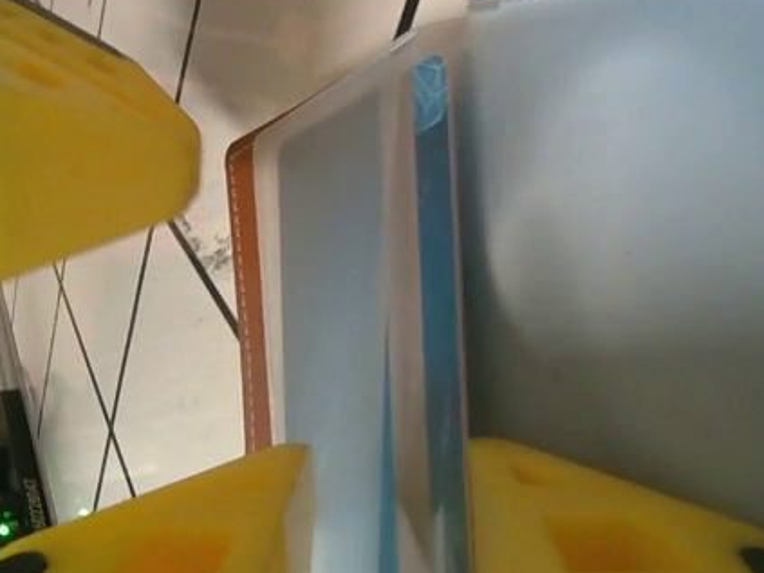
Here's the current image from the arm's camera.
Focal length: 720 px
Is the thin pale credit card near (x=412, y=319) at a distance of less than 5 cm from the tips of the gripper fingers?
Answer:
yes
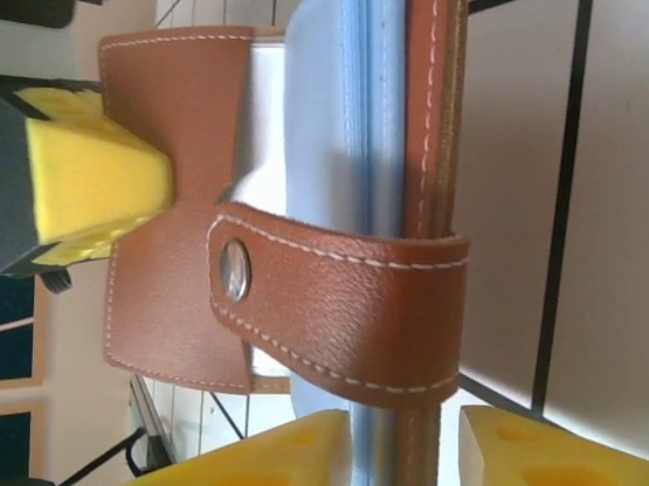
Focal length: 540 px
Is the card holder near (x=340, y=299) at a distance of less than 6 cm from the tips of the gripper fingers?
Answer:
yes
